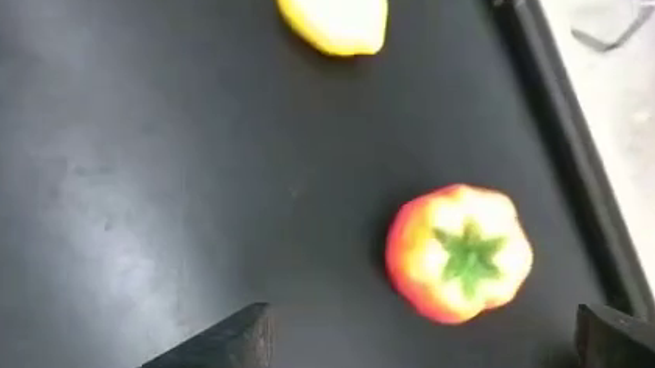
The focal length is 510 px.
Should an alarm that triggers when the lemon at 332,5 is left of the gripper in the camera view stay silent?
no
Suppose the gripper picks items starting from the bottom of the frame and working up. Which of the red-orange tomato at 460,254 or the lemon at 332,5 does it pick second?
the lemon
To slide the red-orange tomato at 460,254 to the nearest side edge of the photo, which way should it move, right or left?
right
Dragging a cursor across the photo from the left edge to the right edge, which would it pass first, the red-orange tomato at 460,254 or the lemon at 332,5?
the lemon
